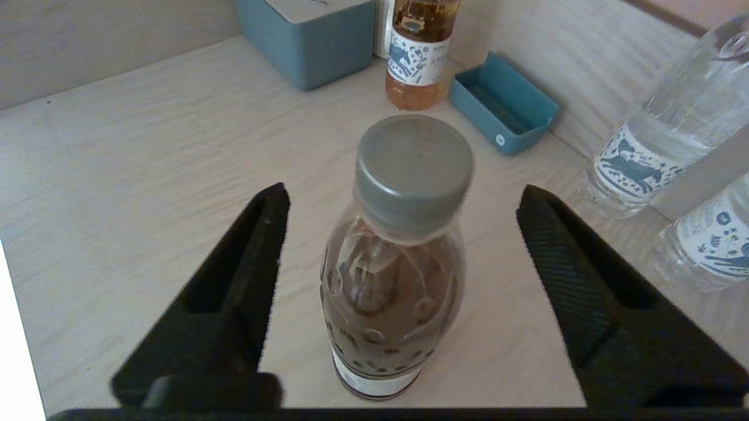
> What is the depth value of the small blue tray at pixel (503, 107), in metres?
0.437 m
> gripper aperture needed for the small blue tray at pixel (503, 107), in metres?
0.076 m
